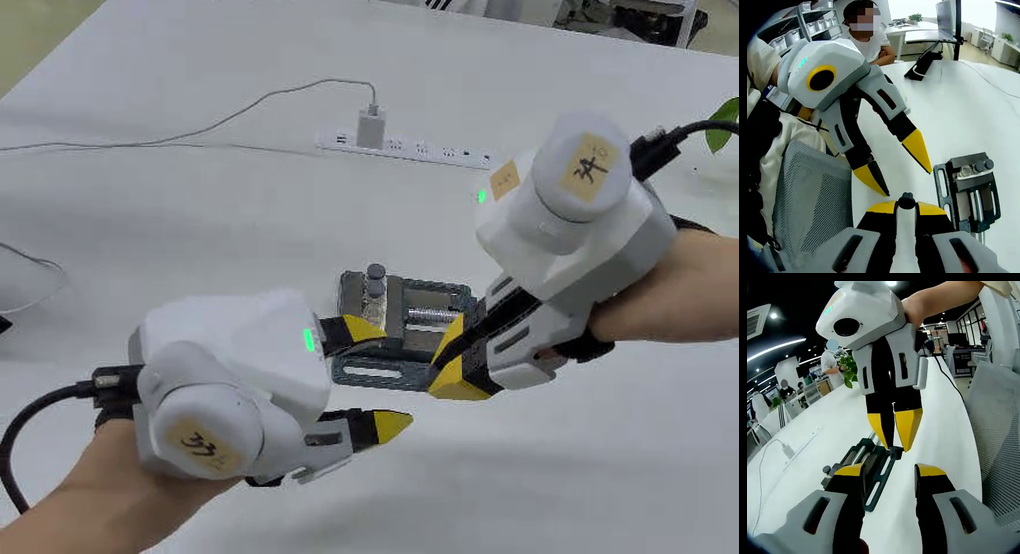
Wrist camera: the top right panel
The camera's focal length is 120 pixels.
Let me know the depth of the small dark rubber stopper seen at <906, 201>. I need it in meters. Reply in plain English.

The distance from the camera to the small dark rubber stopper seen at <906, 201> is 0.110 meters.

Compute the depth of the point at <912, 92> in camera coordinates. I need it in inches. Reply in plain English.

Measured from the camera, the point at <912, 92> is 14.4 inches away.

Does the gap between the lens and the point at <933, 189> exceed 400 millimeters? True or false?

false

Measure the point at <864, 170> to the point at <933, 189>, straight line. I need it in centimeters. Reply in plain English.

The 3D distance between the point at <864, 170> and the point at <933, 189> comes to 15.5 centimeters.

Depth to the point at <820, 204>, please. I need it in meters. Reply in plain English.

Looking through the camera, the point at <820, 204> is about 0.207 meters away.

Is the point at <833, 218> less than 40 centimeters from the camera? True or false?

true

